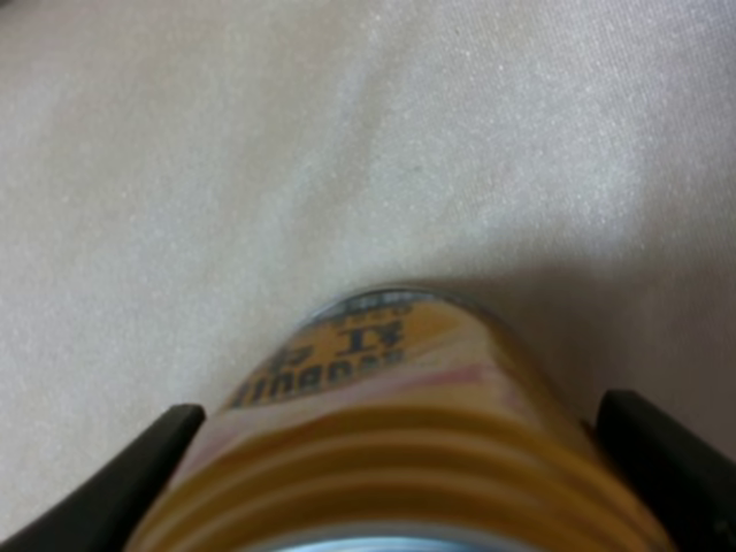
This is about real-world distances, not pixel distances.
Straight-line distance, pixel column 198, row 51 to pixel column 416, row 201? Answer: About 54 millimetres.
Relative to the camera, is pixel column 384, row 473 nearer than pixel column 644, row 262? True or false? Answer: True.
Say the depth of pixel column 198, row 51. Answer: About 142 millimetres.
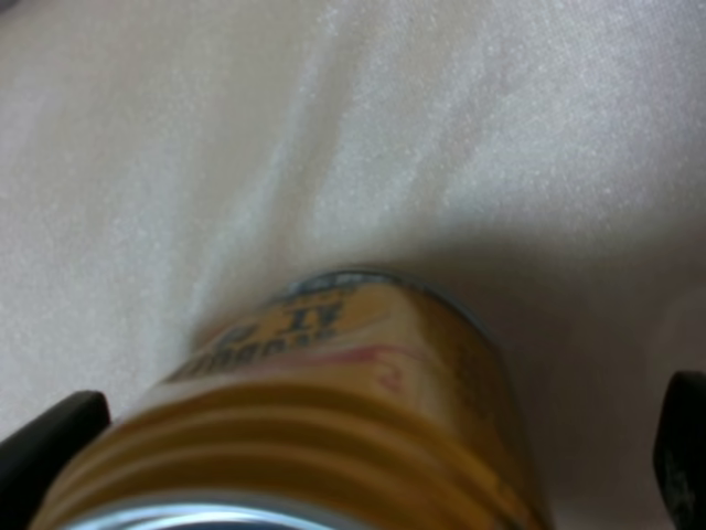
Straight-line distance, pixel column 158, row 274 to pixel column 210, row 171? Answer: About 25 millimetres.
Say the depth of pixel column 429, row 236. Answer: About 127 millimetres.
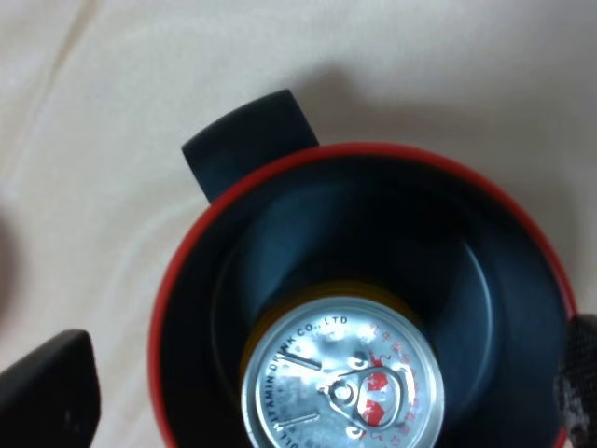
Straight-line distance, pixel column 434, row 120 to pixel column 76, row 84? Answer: About 156 millimetres.
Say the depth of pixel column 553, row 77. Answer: About 246 millimetres.
